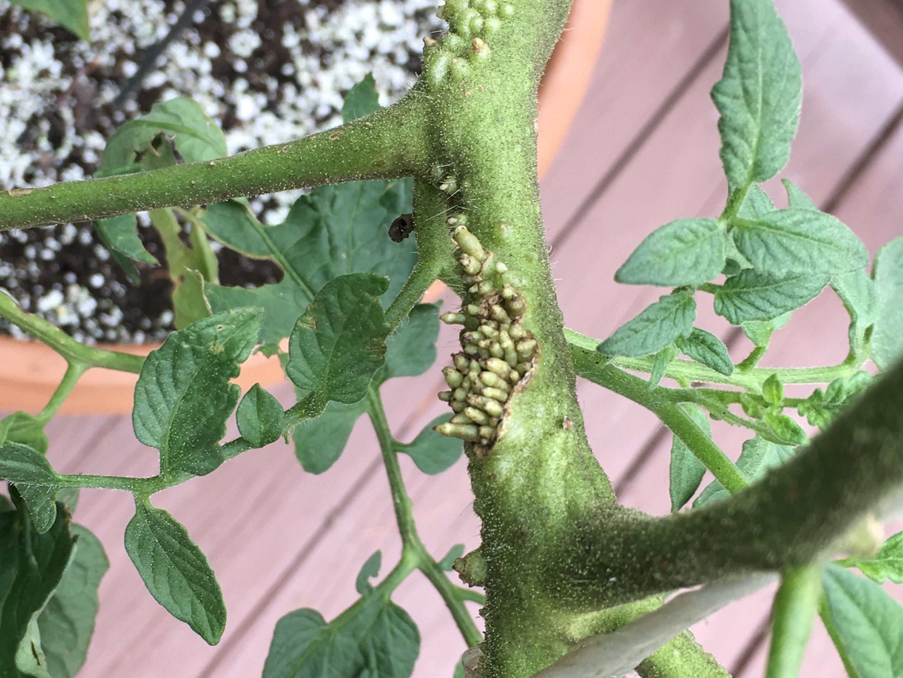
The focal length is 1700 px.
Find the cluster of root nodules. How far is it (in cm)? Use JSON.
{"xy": [484, 347], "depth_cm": 27.0}
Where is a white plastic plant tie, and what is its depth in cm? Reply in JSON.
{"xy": [607, 652], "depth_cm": 23.9}
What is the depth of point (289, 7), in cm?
60.1
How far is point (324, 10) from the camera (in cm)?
60.7
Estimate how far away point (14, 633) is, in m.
0.322
